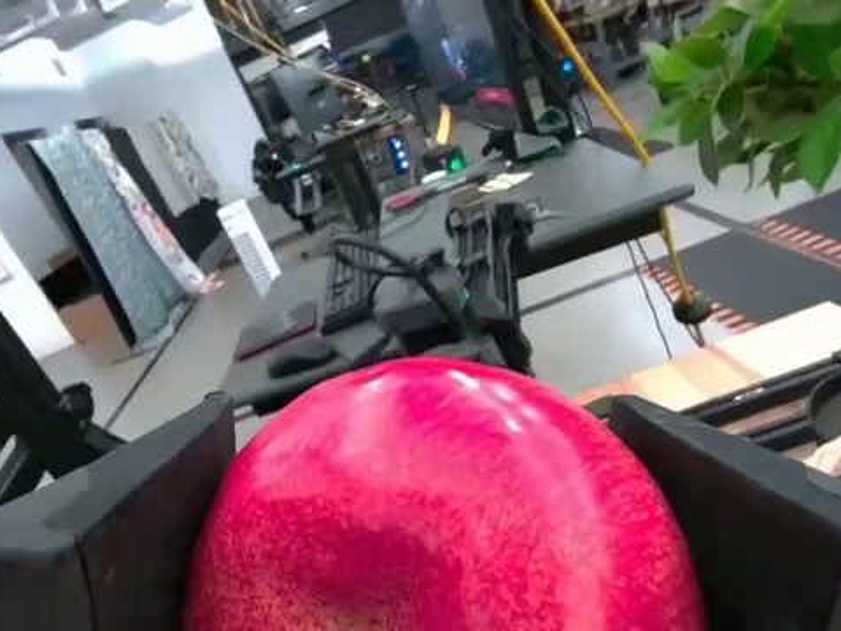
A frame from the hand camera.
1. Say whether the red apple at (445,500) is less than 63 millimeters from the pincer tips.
Yes.
